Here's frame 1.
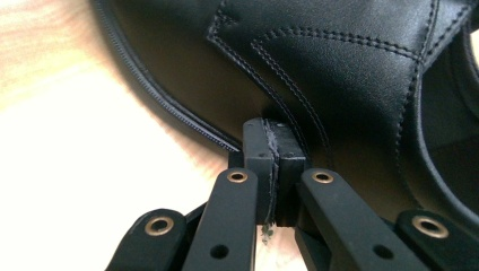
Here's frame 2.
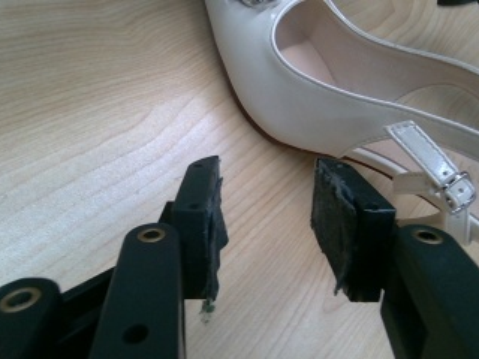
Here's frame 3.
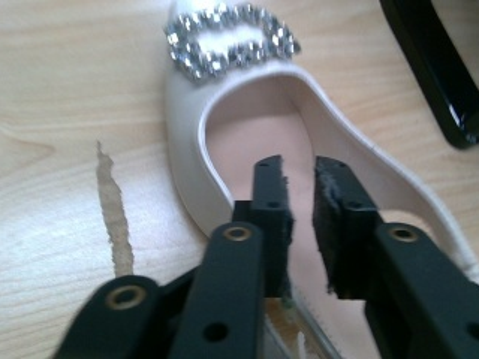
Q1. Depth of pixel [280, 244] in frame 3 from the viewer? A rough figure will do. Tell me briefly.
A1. 8 cm or so.

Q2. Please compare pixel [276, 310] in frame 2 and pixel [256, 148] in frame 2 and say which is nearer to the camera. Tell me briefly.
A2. Closer: pixel [276, 310] in frame 2

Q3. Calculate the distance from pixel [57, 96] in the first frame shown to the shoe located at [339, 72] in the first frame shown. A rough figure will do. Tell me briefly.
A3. Straight line: 13 cm.

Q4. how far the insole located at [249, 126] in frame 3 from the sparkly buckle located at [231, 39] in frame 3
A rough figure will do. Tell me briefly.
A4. roughly 5 cm

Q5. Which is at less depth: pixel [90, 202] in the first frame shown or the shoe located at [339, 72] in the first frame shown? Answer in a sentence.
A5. That's the shoe located at [339, 72] in the first frame shown.

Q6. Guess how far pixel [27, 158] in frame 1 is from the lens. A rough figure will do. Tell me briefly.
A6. Estimated at 11 cm.

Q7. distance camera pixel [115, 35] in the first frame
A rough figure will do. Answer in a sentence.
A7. I'd estimate 10 cm.

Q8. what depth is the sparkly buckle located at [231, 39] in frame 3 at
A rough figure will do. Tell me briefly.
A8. Approximately 15 cm.

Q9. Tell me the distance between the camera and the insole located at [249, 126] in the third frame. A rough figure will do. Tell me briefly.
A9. Somewhere near 18 cm.

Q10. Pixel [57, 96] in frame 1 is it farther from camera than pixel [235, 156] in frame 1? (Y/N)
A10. Y.

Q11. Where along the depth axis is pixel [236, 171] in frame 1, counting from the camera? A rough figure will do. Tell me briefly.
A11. Maybe 7 cm.

